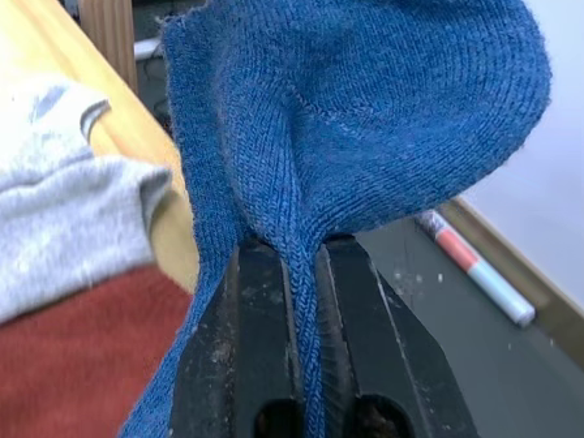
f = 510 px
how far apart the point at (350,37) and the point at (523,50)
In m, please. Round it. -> approximately 0.03 meters
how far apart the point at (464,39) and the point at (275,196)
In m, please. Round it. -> approximately 0.05 meters
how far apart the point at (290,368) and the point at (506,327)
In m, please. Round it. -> approximately 1.10 meters
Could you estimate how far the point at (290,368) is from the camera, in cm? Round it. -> approximately 7 centimeters
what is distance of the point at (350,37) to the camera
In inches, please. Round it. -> approximately 4 inches
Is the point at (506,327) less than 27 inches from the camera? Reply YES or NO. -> NO
